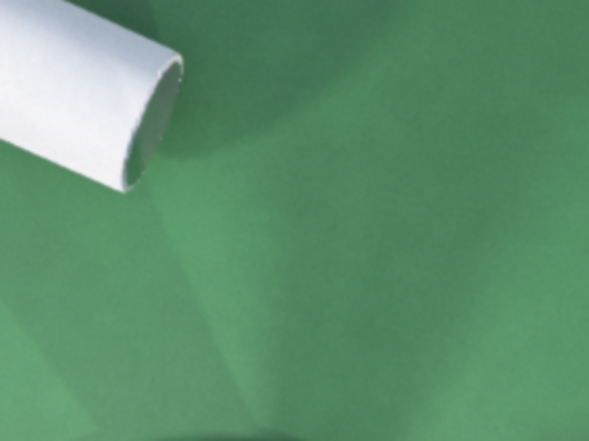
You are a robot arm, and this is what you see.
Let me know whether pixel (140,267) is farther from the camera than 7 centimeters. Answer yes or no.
Yes
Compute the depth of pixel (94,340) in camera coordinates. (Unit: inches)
Approximately 5.0 inches.
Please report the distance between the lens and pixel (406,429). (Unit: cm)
12.7 centimeters, roughly.
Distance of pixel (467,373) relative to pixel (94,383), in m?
Around 0.061 meters.
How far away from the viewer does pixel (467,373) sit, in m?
Somewhere near 0.127 meters.
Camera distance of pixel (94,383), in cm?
About 12.6 centimeters.
